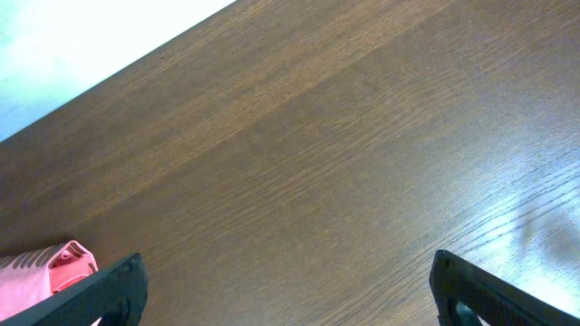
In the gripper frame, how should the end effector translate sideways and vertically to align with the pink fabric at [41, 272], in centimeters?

left: 26.5 centimeters; down: 16.8 centimeters

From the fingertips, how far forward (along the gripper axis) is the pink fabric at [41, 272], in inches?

6.1 inches

